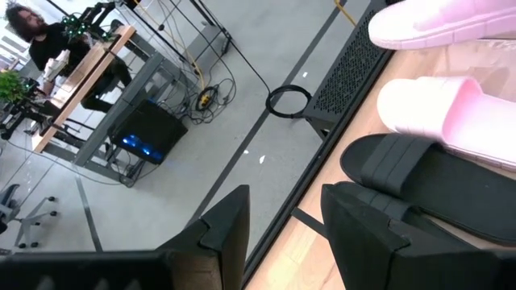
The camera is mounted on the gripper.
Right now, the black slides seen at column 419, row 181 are 31 cm from the gripper tips.
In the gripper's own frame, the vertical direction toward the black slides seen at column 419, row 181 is down.
